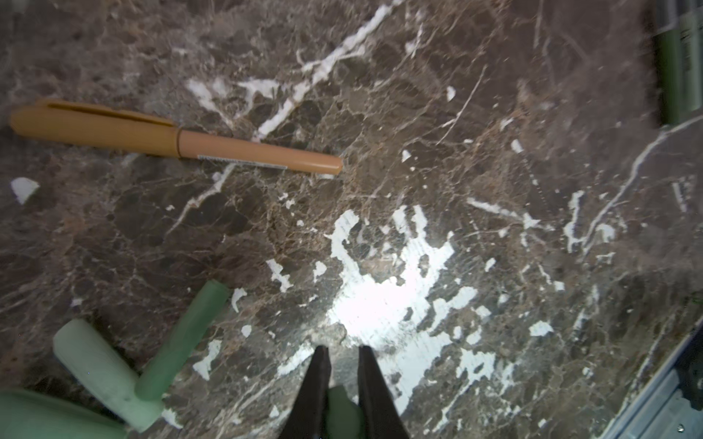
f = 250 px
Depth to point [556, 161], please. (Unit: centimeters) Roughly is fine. around 20 centimeters
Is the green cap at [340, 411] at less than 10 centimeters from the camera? yes
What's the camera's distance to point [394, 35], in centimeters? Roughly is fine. around 15 centimeters
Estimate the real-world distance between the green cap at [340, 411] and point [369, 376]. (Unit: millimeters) around 12 millimeters
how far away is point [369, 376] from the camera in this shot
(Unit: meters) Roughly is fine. around 0.07 meters
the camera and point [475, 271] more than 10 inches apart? no
